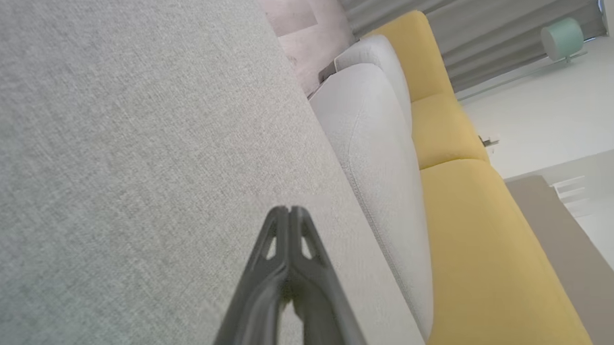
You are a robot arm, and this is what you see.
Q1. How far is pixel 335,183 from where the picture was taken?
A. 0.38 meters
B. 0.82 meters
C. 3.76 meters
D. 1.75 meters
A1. A

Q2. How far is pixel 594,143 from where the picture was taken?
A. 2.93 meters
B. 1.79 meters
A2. B

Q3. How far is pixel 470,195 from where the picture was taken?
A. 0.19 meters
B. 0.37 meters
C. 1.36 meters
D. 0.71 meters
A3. C

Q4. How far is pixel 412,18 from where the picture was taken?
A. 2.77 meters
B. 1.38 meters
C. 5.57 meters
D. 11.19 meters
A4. A

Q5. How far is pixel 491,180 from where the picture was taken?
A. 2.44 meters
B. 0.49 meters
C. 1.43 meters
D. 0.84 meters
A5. C

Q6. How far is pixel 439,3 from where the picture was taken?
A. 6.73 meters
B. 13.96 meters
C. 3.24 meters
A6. C

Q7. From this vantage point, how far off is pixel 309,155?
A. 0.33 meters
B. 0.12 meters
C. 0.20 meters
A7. A

